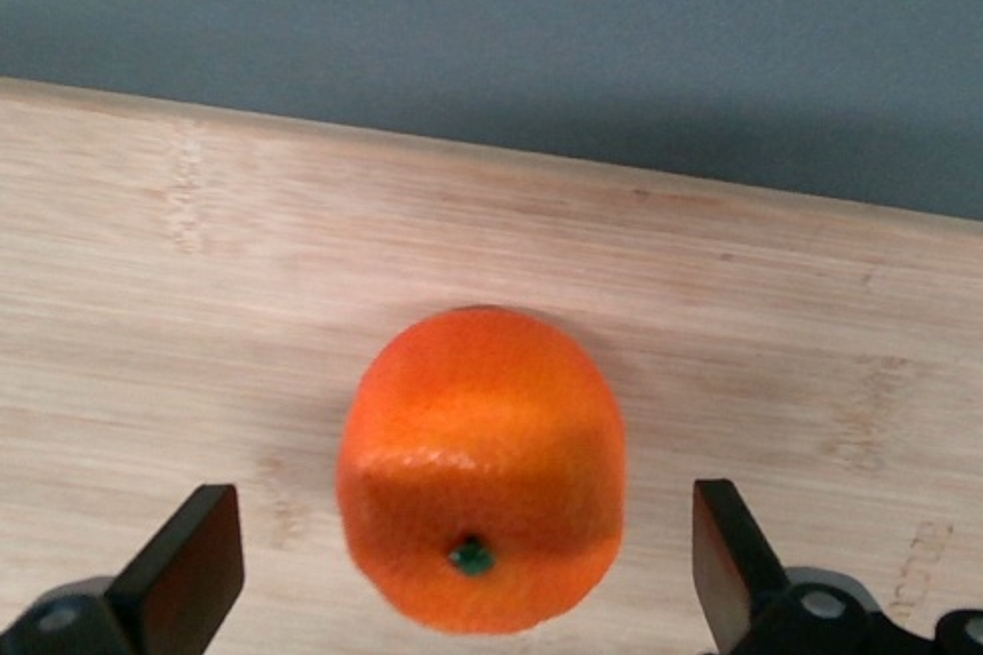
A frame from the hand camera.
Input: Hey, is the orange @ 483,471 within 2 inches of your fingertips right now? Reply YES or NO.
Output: YES
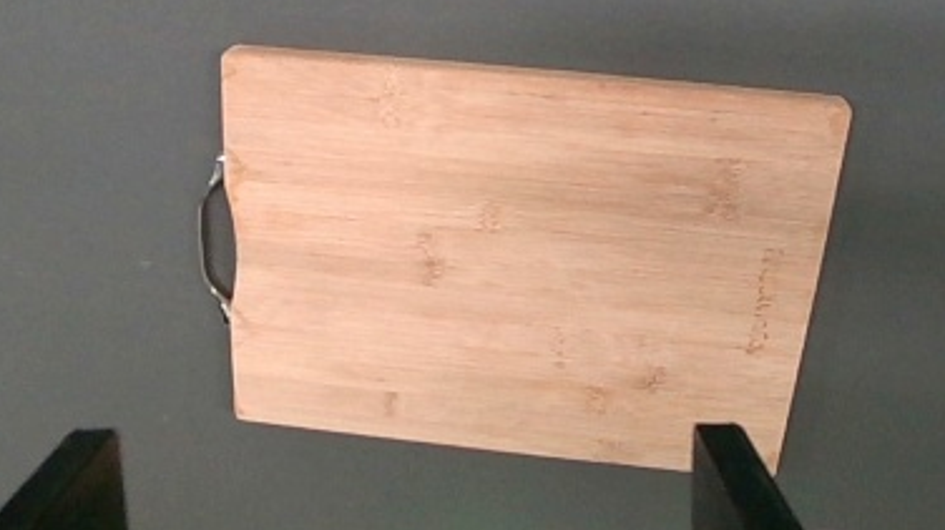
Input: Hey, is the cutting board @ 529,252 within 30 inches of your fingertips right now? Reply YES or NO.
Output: YES
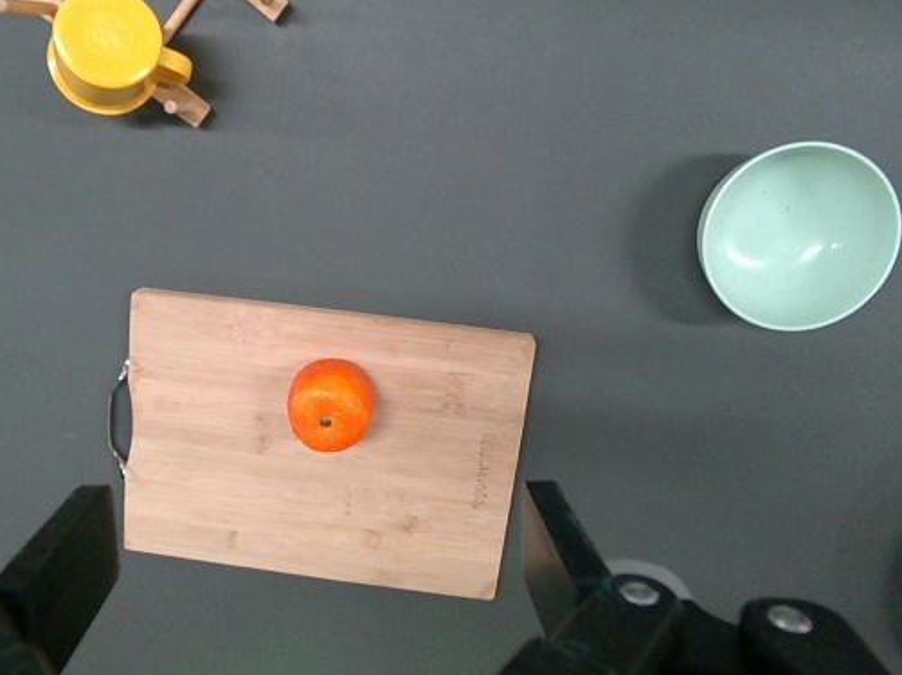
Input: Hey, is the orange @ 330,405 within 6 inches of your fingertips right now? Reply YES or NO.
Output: NO
